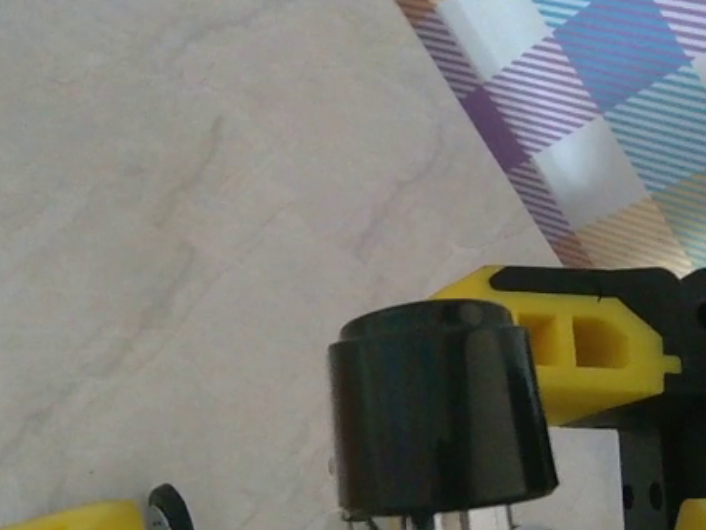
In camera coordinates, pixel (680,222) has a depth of 59.2cm.
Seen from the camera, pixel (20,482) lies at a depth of 29.1cm.
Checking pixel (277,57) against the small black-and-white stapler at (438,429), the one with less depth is the small black-and-white stapler at (438,429).
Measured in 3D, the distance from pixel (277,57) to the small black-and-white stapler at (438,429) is 43.1cm.
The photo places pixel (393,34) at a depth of 57.1cm.
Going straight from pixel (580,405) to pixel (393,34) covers 49.9cm.
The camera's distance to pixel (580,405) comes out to 12.7cm.
